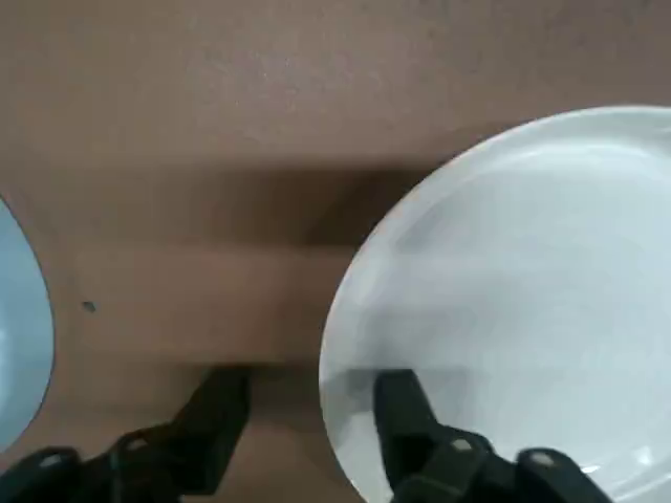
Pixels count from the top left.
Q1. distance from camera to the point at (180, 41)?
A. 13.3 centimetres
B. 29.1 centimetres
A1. A. 13.3 centimetres

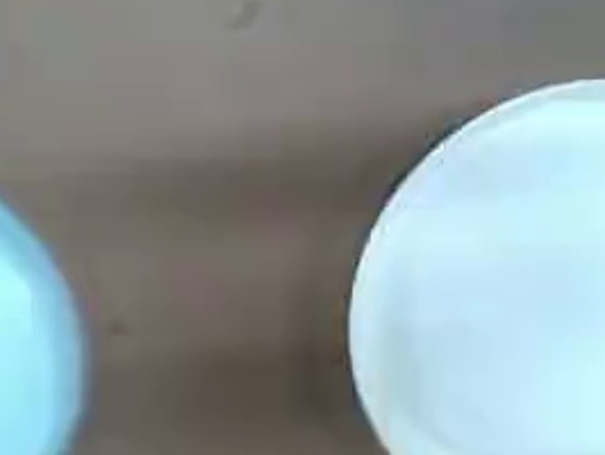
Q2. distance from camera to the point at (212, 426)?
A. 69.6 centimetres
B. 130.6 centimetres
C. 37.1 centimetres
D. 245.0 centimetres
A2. C. 37.1 centimetres

